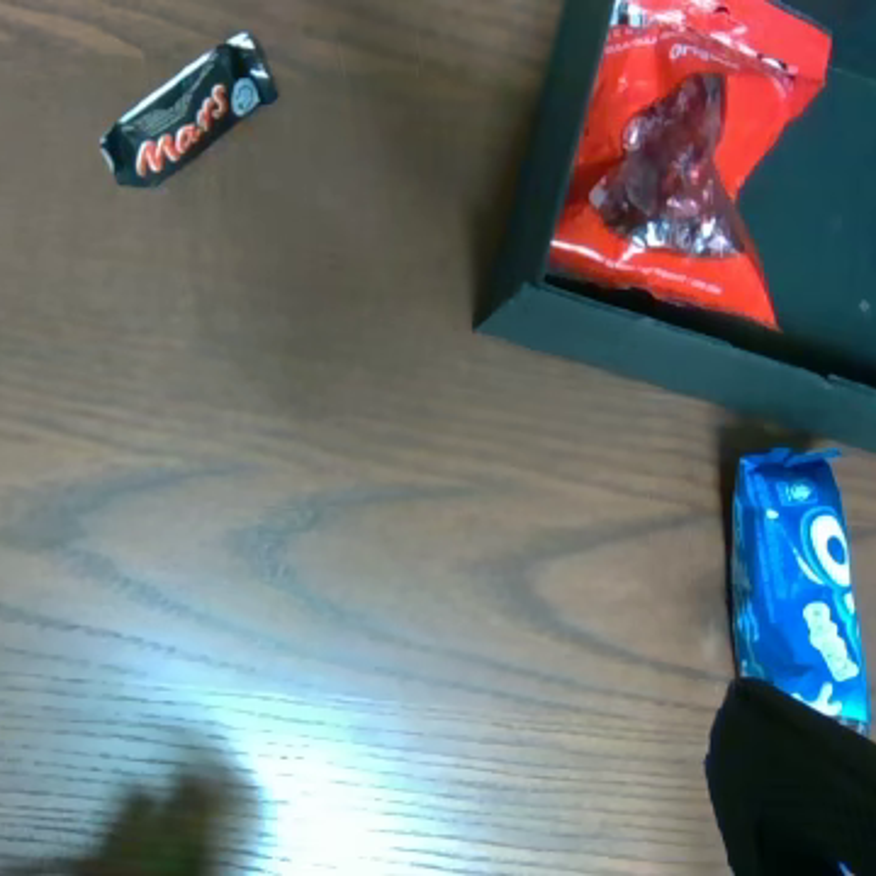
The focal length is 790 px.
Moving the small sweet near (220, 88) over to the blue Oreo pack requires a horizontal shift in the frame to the right.
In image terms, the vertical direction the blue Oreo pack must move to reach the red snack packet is up.
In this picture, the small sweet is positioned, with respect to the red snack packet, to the left.
